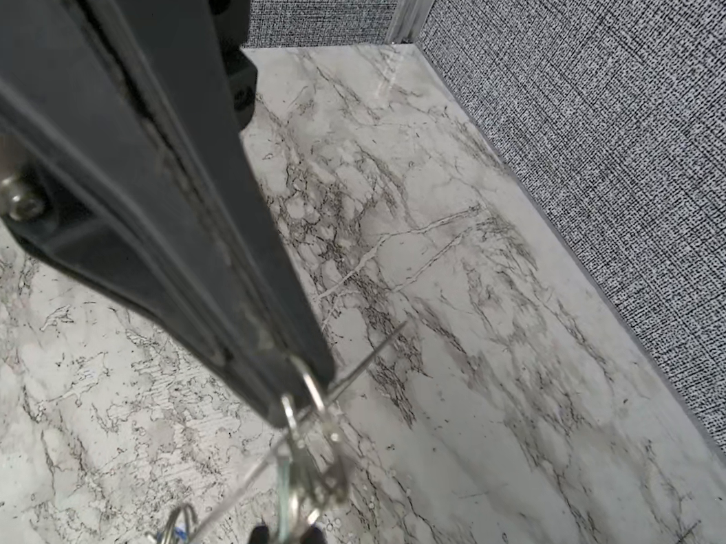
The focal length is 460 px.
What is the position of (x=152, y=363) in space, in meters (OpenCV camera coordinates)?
(-0.187, 0.076, 0.382)

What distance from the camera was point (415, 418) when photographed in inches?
17.42

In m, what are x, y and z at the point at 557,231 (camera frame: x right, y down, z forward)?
(0.263, -0.052, 0.697)

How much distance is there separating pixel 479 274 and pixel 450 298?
0.060 metres

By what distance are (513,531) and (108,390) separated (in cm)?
36.5

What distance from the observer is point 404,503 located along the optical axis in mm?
396

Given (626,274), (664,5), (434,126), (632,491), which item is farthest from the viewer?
(434,126)

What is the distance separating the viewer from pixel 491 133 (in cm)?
75.9

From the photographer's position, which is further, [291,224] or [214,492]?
[291,224]

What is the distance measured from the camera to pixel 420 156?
66.1 cm

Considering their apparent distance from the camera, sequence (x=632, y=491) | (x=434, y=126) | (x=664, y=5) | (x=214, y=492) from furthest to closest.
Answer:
1. (x=434, y=126)
2. (x=664, y=5)
3. (x=632, y=491)
4. (x=214, y=492)

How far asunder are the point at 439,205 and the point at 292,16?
396 mm

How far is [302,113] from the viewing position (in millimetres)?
634

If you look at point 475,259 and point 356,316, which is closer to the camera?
point 356,316

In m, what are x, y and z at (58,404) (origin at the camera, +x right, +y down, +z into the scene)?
(-0.247, 0.101, 0.336)

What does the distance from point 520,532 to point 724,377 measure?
31.1 cm

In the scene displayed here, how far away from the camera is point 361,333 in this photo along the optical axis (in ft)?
1.552

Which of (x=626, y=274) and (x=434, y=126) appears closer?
(x=626, y=274)

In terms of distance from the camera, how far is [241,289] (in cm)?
6.0

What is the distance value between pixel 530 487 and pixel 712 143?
15.20 inches

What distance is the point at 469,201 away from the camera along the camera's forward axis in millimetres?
643

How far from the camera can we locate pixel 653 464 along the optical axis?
50.8 centimetres

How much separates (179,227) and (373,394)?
1.316 ft
